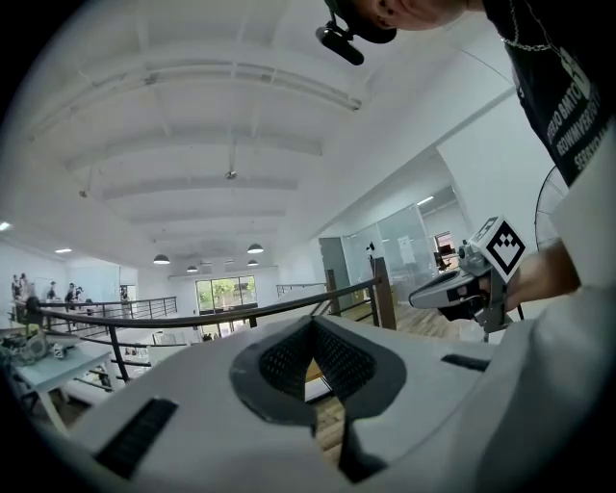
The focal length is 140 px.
what depth is the surface at (329, 255) at
(A) 15.8 feet (B) 9.1 feet
(A)

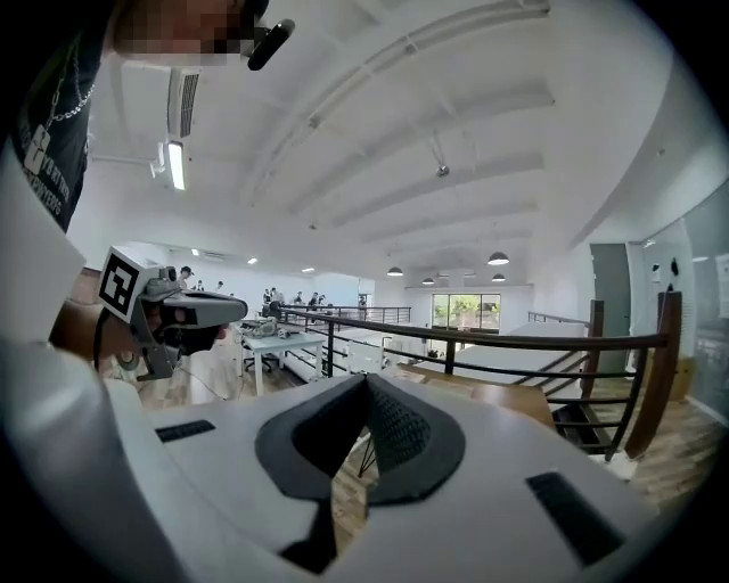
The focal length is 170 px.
what depth is the surface at (408, 329) at
(A) 4.7 feet (B) 2.4 feet (C) 17.7 feet (D) 9.1 feet
(A)

